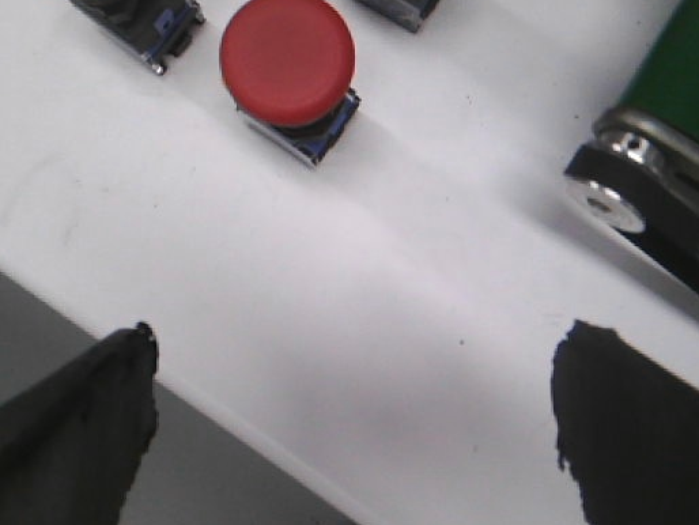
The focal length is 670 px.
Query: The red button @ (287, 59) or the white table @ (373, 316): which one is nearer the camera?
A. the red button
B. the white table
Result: A.
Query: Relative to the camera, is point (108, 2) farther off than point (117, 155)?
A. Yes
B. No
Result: B.
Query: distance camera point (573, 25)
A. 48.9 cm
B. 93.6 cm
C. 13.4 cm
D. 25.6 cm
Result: D.
